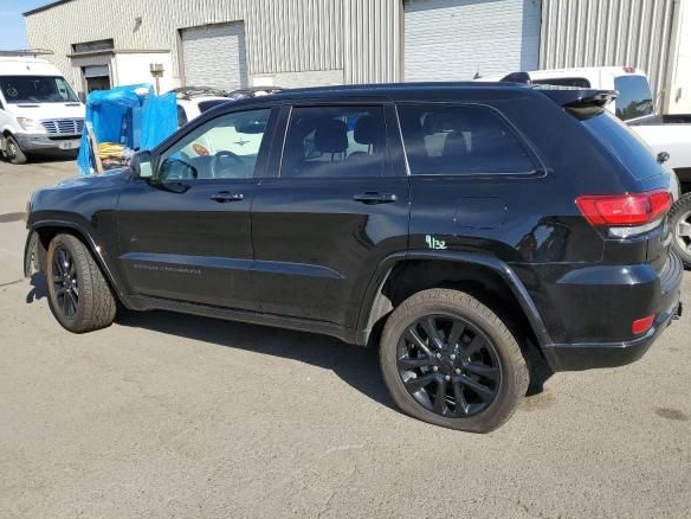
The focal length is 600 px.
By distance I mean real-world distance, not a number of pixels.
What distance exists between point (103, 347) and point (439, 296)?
2711 mm

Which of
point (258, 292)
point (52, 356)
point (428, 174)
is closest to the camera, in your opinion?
point (428, 174)

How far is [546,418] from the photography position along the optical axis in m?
3.33

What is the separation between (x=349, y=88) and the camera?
11.6 ft

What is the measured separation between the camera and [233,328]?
15.6 feet

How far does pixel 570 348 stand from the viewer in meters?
2.89

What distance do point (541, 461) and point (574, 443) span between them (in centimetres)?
26

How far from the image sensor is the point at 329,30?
17778mm

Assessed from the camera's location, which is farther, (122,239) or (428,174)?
(122,239)

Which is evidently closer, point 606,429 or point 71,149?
point 606,429

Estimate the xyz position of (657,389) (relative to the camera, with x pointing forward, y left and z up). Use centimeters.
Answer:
(360, -190, -79)

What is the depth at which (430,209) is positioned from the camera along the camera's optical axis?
3034 millimetres

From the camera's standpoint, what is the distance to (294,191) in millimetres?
3470

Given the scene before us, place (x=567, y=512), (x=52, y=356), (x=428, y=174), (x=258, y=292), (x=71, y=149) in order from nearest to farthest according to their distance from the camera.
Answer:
(x=567, y=512) < (x=428, y=174) < (x=258, y=292) < (x=52, y=356) < (x=71, y=149)

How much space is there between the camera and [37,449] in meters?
3.21

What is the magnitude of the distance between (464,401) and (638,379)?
1.32m

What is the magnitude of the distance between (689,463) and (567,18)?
12.3 m

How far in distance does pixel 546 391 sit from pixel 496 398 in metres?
0.71

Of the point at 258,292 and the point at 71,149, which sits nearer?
the point at 258,292

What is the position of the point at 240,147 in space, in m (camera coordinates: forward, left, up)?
(3.99, 0.70, 0.75)

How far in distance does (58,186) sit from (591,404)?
416 cm

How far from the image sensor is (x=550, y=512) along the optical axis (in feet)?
8.50

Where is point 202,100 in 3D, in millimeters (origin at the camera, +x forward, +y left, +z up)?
(10506, 2511, 2806)
